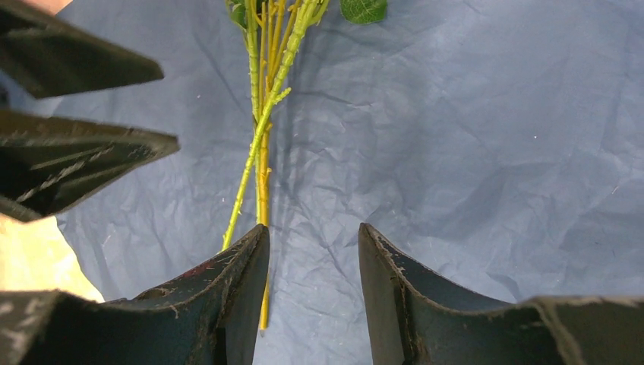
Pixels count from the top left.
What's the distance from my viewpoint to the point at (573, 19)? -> About 17.9 cm.
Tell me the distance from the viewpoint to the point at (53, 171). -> That's 16.0 cm.
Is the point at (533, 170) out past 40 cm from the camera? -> no
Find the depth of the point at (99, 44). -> Its depth is about 18.4 cm.
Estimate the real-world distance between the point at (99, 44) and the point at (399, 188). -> 19.9 cm
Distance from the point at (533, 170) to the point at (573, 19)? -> approx 8.5 cm
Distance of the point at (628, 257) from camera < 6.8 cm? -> no
